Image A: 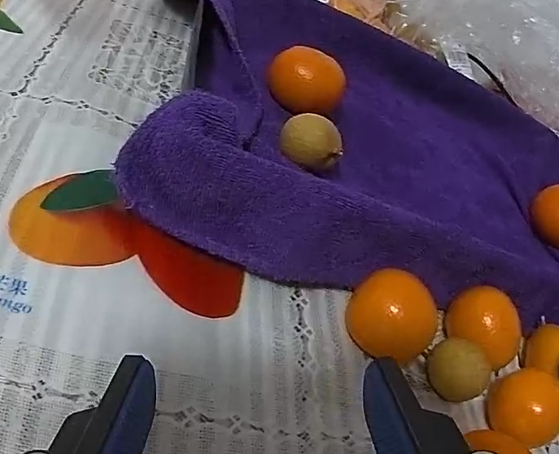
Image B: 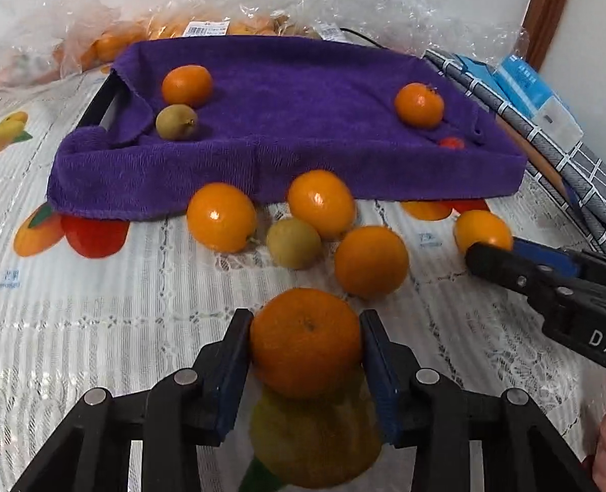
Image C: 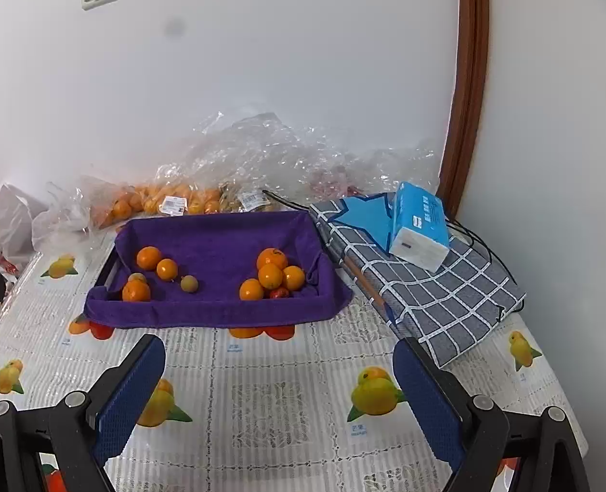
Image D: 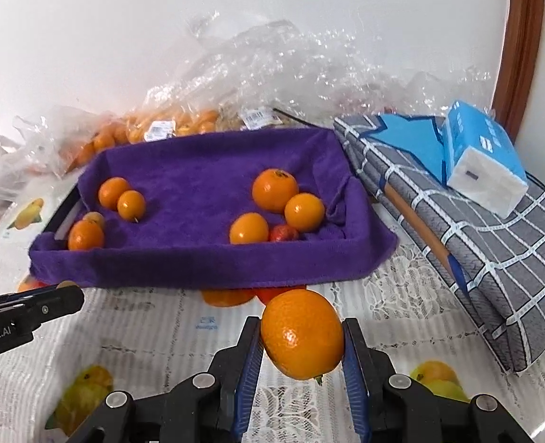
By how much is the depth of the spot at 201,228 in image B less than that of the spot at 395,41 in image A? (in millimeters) 206 millimeters.
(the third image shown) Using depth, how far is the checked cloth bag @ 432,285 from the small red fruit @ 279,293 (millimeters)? 226 millimeters.
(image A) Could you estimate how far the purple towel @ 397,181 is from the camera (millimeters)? 259 millimeters.
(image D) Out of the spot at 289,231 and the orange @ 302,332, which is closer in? The orange @ 302,332.
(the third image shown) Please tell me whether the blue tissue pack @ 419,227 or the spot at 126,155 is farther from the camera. The spot at 126,155.
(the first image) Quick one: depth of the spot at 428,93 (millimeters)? 357 millimeters.
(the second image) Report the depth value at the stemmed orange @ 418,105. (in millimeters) 224 millimeters.
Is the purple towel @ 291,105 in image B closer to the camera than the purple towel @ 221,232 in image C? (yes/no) Yes.
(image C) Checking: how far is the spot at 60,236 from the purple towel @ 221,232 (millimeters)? 370 millimeters.
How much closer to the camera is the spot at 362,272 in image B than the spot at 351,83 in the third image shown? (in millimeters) 421 millimeters.
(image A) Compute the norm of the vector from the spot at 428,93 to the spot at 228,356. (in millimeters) 282 millimeters.
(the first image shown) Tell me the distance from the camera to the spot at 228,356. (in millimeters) 148 millimeters.
